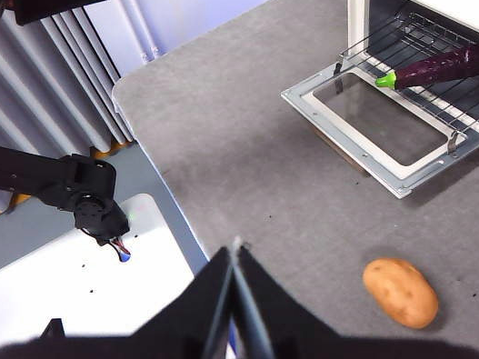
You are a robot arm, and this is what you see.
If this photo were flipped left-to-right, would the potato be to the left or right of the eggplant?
Right
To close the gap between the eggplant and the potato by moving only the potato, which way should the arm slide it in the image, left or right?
Right
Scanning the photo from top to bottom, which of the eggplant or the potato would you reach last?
The potato
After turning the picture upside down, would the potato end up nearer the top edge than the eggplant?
Yes
